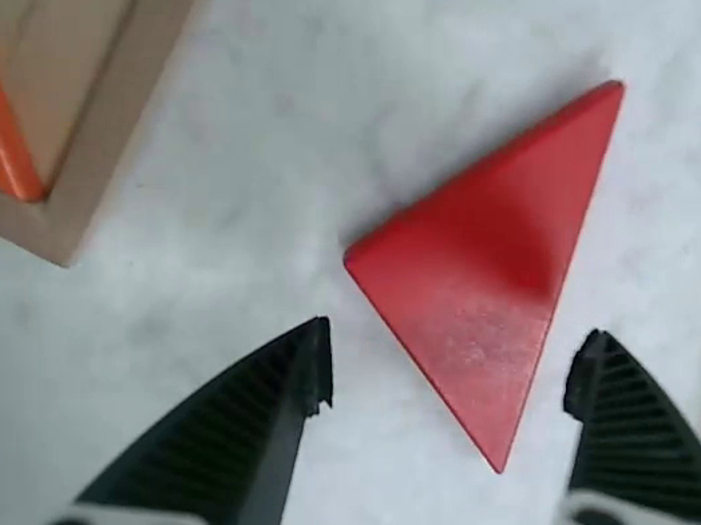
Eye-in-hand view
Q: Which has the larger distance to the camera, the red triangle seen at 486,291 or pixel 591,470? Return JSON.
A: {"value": "red triangle seen at 486,291"}
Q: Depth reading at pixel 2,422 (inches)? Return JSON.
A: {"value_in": 6.4}
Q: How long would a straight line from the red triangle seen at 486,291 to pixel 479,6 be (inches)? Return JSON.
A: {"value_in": 2.6}
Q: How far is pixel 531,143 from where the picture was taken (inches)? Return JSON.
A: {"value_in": 5.4}
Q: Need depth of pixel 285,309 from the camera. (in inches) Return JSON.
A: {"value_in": 6.1}
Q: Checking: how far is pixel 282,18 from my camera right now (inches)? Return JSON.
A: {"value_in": 5.2}
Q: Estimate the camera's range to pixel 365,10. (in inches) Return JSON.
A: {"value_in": 5.2}
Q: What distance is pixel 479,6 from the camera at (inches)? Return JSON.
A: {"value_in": 5.2}
